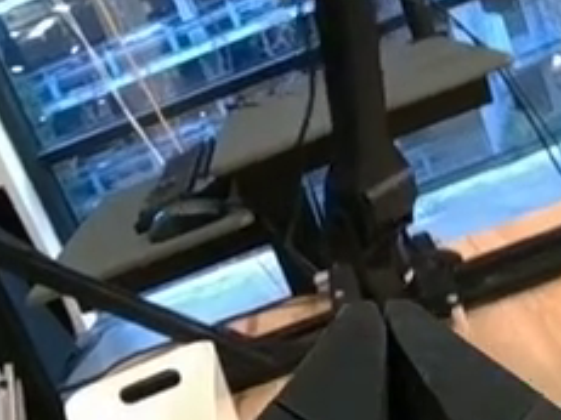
Measured from the camera, is the surface at (401, 404) farther than the surface at (285, 156)? Answer: nope
Who's farther from the camera here, the surface at (350, 275) or the surface at (244, 287)? Answer: Probably the surface at (244, 287).
In this picture, how far from the camera is the surface at (469, 214)? No need to be exact. Answer: 3.33 meters from the camera.
